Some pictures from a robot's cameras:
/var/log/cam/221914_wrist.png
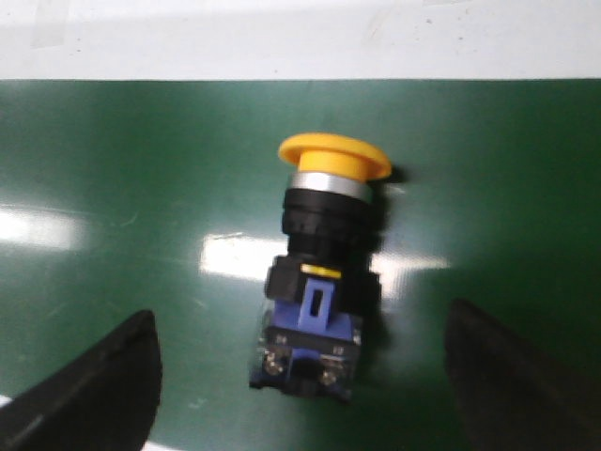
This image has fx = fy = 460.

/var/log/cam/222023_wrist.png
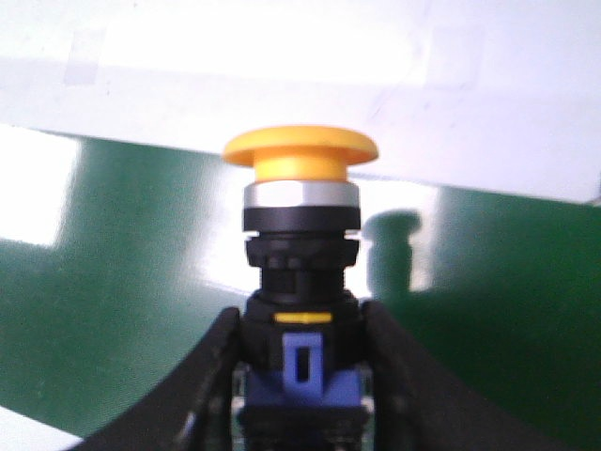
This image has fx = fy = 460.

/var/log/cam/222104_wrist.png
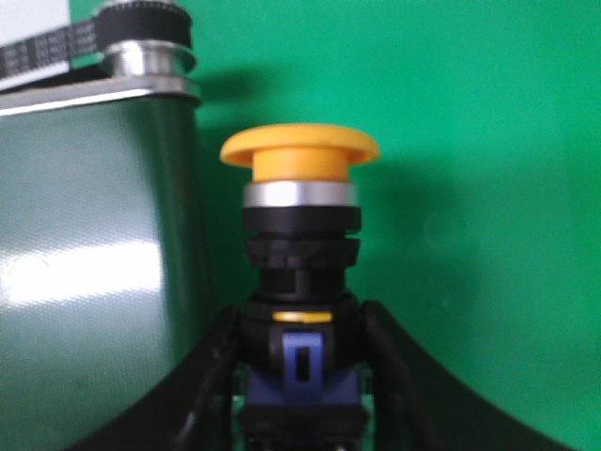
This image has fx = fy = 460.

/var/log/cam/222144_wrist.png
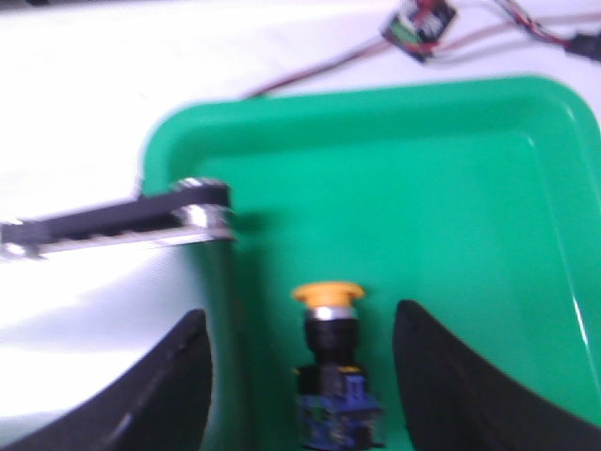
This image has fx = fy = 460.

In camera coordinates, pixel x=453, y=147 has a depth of 30 cm.
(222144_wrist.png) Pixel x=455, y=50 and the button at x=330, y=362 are 23 cm apart.
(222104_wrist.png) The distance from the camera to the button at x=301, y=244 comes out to 10 cm.
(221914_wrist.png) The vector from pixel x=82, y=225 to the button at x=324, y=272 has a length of 13 cm.
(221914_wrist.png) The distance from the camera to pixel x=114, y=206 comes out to 21 cm.
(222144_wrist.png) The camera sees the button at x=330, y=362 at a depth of 23 cm.
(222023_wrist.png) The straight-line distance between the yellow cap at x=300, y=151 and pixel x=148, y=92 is 26 cm.
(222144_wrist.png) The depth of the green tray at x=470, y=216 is 29 cm.
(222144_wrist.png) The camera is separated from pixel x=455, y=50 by 32 cm.
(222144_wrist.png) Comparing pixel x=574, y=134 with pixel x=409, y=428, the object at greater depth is pixel x=574, y=134.
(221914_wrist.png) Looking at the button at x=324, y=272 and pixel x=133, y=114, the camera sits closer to the button at x=324, y=272.
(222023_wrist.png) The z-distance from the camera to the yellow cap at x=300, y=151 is 10 cm.
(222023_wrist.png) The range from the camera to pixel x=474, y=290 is 19 cm.
